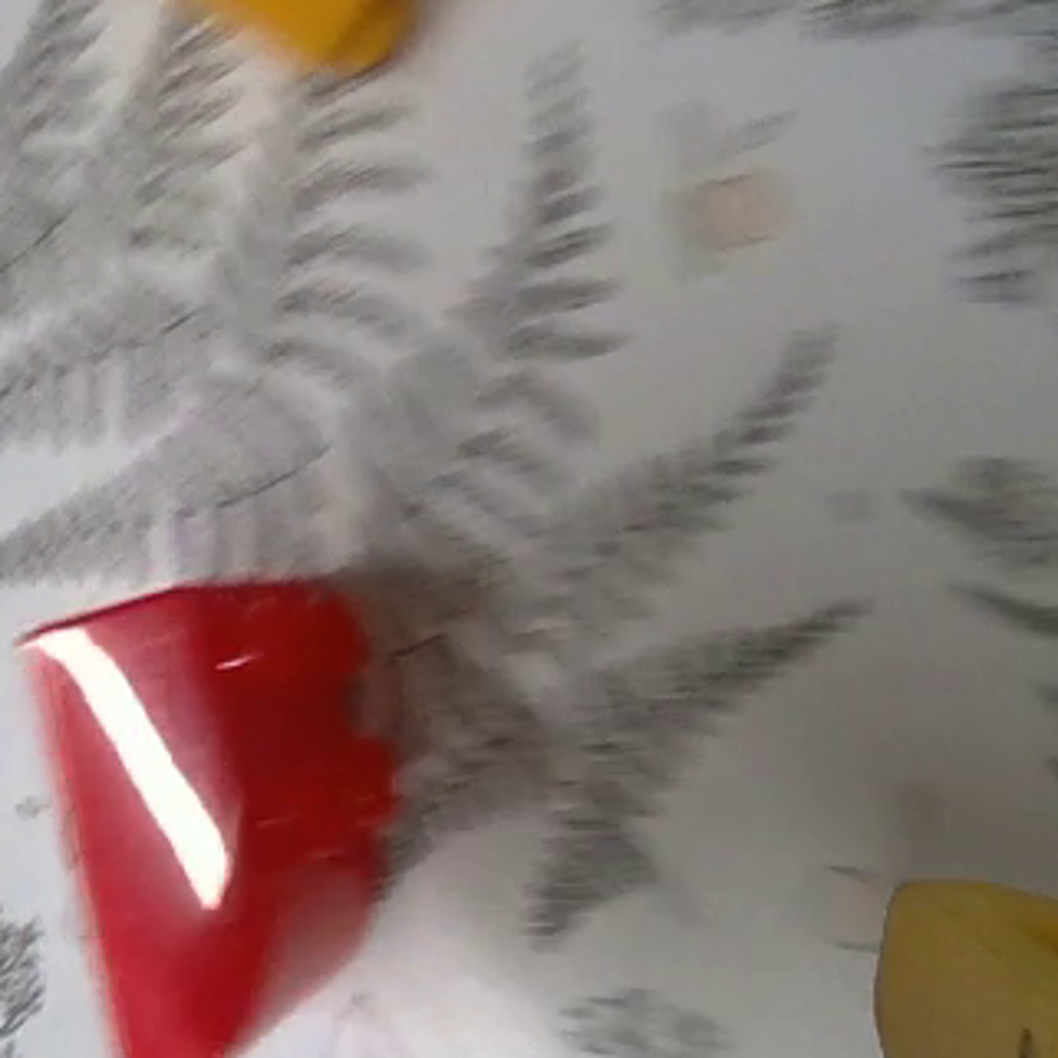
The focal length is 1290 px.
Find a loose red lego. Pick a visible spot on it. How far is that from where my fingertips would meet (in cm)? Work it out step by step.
Where the fingertips would meet: at (408, 950), depth ≈ 9.3 cm
Loose red lego: at (219, 809), depth ≈ 11.8 cm
Forward = object depth − fingertip depth = 11.8 − 9.3 = 2.5 cm
Right of the fingertips ≈ -1.7 cm
Down from the fingertips ≈ -0.4 cm
Total distance = √(forward² + right² + down²) = √(2.5² + (-1.7)² + (-0.4)²) = 3.0 cm
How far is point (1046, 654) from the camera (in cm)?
12.6
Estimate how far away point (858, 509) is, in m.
0.132
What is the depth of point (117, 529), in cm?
16.0
